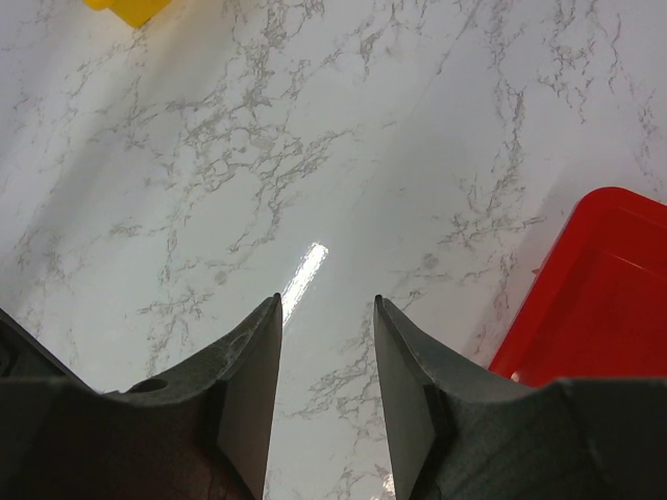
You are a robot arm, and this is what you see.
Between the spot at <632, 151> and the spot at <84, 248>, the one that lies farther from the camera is the spot at <84, 248>.
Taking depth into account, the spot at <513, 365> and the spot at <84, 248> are 0.423 m apart.
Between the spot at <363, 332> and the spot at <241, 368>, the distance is 0.273 m.
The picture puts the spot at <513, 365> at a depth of 0.248 m.
